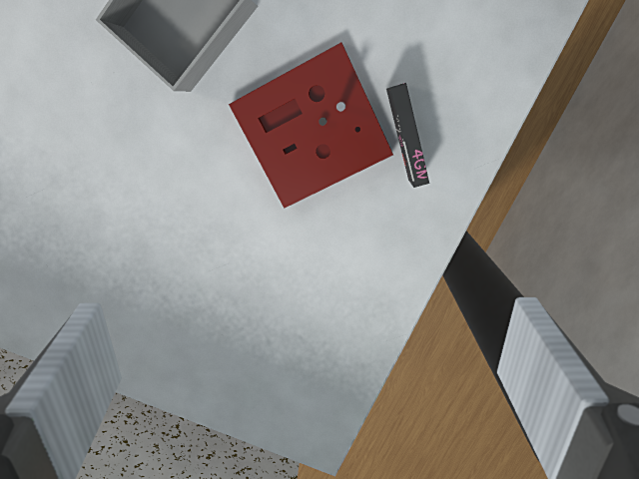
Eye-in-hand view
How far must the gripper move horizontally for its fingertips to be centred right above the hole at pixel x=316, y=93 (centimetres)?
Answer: 6.7
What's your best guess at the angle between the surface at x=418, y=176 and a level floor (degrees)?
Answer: 0
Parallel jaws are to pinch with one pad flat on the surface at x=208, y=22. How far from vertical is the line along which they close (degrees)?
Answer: 0
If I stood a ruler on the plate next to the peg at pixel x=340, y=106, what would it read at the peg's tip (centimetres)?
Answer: 3.9
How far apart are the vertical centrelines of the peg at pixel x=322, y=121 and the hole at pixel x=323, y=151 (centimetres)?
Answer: 2.4
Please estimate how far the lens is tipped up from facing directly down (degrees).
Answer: 17
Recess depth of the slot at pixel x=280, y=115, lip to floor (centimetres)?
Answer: 0.7
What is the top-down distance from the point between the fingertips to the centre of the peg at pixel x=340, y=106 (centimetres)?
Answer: 5.5
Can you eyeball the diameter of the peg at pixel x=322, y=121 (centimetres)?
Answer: 0.6
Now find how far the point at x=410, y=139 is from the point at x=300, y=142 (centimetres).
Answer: 8.9
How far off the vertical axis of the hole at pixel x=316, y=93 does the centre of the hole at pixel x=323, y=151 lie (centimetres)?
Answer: 4.5
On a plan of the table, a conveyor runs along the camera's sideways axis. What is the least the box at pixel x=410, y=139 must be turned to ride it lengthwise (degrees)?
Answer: 73
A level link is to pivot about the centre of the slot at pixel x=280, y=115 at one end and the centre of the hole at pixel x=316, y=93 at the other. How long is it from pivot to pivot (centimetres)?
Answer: 3.4
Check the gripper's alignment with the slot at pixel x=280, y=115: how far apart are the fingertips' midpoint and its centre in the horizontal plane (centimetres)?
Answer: 6.7
